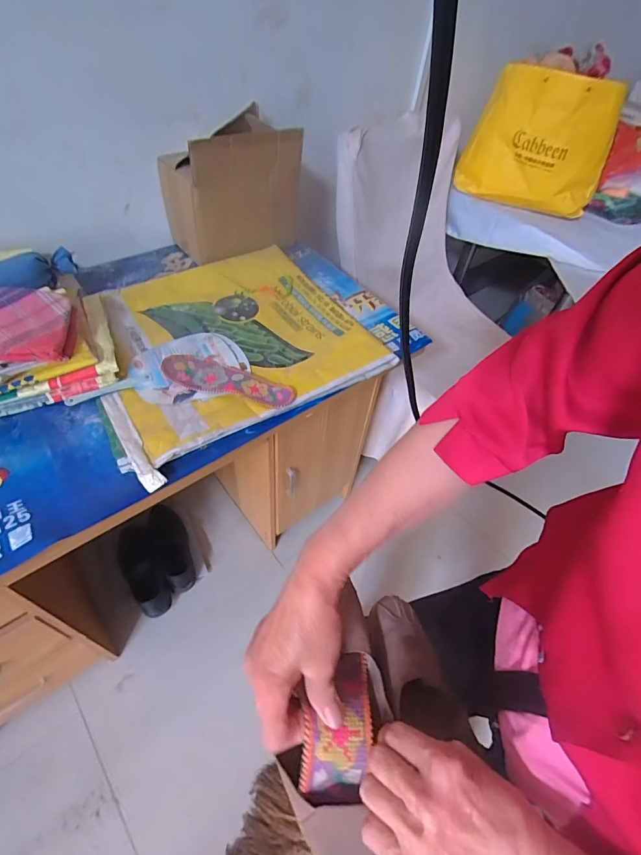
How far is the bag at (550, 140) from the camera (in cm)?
114.8
